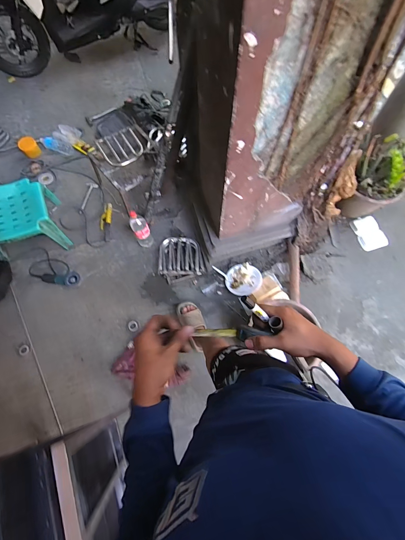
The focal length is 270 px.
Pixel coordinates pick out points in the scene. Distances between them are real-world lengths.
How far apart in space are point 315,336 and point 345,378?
78 mm

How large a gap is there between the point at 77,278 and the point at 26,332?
41.5cm

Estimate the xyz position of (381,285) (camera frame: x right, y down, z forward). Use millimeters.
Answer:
(1129, 101, 1685)

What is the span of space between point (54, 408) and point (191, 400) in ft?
2.417

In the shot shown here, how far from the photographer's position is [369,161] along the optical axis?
149.9 centimetres

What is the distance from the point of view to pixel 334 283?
166.5cm

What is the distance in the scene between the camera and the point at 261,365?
2.315ft

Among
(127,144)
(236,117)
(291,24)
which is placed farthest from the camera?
(127,144)

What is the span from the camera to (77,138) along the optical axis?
200.8cm

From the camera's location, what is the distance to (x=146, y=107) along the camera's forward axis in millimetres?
2086

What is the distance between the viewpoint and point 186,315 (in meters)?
1.488

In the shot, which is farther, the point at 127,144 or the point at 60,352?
the point at 127,144

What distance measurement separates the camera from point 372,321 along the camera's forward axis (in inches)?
62.84

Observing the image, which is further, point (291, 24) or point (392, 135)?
point (392, 135)

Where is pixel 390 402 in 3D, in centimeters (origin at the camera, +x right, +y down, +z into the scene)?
(27.6, 19.4, 39.1)

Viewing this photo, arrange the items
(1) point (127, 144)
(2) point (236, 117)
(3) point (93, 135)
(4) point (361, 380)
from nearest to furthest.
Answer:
(4) point (361, 380), (2) point (236, 117), (1) point (127, 144), (3) point (93, 135)

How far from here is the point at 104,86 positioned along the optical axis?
7.397 feet

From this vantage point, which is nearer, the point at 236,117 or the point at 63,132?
the point at 236,117

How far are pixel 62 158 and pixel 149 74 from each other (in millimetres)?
1099

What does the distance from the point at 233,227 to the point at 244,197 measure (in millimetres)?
252

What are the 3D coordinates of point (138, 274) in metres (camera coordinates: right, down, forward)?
(-0.404, 0.031, 1.679)

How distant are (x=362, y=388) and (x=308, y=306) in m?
1.292

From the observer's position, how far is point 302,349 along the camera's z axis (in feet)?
1.421
